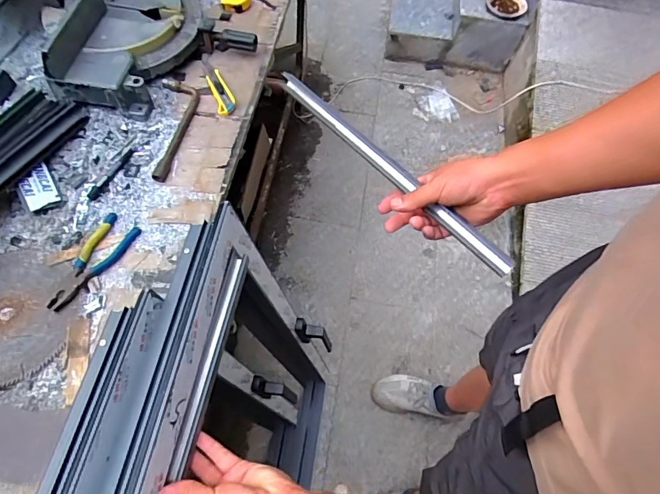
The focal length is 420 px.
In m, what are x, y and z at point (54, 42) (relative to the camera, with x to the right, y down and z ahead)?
(-0.541, -0.402, 0.834)

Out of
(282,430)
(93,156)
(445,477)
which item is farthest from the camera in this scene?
(282,430)

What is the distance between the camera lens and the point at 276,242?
1.566 metres

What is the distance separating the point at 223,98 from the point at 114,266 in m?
0.431

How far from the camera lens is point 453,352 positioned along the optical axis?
1401mm

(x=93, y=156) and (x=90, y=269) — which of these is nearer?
(x=90, y=269)

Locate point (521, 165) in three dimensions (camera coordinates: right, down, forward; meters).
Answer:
(0.218, -0.093, 0.483)

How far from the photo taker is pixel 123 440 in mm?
450

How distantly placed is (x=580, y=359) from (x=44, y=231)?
34.20 inches

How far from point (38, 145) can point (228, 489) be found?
32.25 inches

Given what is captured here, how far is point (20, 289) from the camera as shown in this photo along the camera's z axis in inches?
28.75

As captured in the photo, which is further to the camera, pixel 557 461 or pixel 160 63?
pixel 160 63

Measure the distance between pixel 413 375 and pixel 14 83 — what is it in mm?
1299

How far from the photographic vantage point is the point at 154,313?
19.99 inches

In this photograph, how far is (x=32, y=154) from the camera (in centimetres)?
87.1

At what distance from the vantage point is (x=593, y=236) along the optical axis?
4.829ft

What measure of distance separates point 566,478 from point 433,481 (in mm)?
329

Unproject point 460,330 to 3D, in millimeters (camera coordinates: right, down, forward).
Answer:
(444, 284, 1441)

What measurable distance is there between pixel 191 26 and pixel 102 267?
0.604 meters

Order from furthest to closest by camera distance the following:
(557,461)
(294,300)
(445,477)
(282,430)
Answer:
1. (294,300)
2. (282,430)
3. (445,477)
4. (557,461)

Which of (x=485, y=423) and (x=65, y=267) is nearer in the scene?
(x=485, y=423)

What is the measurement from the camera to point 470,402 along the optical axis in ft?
3.753

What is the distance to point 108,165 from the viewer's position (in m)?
0.847
